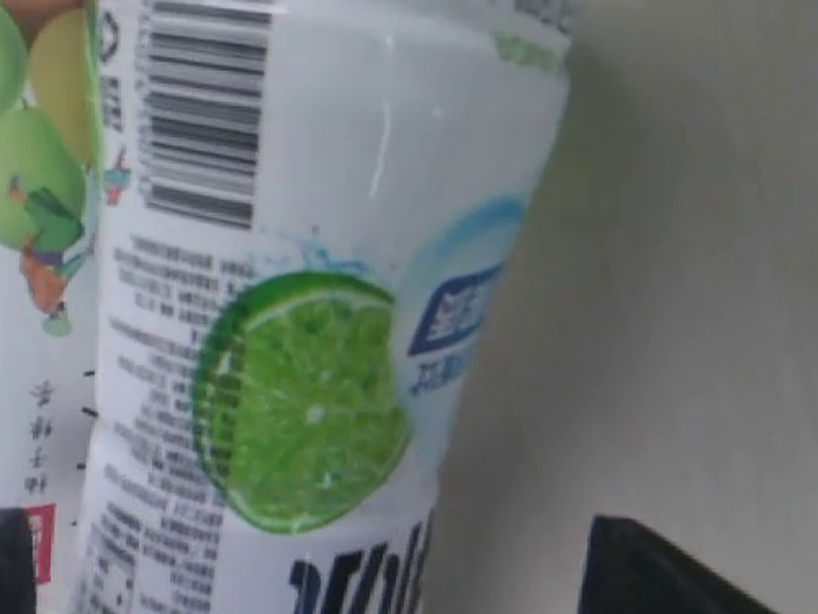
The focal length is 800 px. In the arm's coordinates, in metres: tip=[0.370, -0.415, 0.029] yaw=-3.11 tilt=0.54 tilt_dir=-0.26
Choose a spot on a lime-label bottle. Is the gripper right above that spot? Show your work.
Lime-label bottle: pixel (314, 408)
Where the gripper would land: (320, 571)
Gap right in the image ≈ 0.004 m
Gap up in the image ≈ 0.027 m
Image right, in the arm's axes = (cos(yaw), sin(yaw)) = (cos(-3.11), sin(-3.11)) = (-1.000, -0.032)
Image up, in the arm's axes = (-sin(yaw), cos(yaw)) = (0.032, -1.000)
Move = gap right * image right + gap up * image up = 0.004 * (-1.000, -0.032) + 0.027 * (0.032, -1.000) = (-0.003, -0.027) m
Goal = tip + move = (0.370, -0.415) + (-0.003, -0.027) = (0.367, -0.442) m
Length of the move = sqrt((-0.003)^2 + (-0.027)^2) = 0.027 m
Lined up (within 0.02 m)? 0.027 >= 0.02, so no
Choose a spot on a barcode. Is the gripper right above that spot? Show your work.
Barcode: pixel (197, 115)
Where the gripper would land: (320, 571)
Gap right in the image ≈ -0.007 m
Gap up in the image ≈ 0.063 m
Image right, in the arm's axes = (cos(yaw), sin(yaw)) = (cos(-3.11), sin(-3.11)) = (-1.000, -0.032)
Image up, in the arm's axes = (-sin(yaw), cos(yaw)) = (0.032, -1.000)
Move = gap right * image right + gap up * image up = -0.007 * (-1.000, -0.032) + 0.063 * (0.032, -1.000) = (0.009, -0.063) m
Goal = tip + move = (0.370, -0.415) + (0.009, -0.063) = (0.379, -0.478) m
Length of the move = sqrt(0.009^2 + (-0.063)^2) = 0.064 m
Lined up (within 0.02 m)? 0.064 >= 0.02, so no
